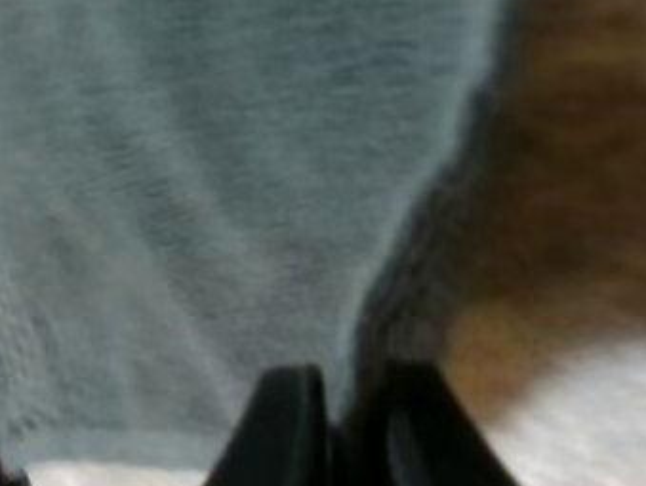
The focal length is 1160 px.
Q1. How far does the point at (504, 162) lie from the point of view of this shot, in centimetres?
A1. 14.8 cm.

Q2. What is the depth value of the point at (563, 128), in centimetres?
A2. 13.9 cm.

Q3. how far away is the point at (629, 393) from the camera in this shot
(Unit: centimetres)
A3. 15.1 cm.

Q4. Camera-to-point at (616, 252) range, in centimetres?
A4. 14.2 cm.

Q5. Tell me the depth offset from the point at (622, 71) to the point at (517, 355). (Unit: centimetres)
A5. 3.7 cm.

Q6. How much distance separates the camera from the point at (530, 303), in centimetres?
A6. 15.8 cm.

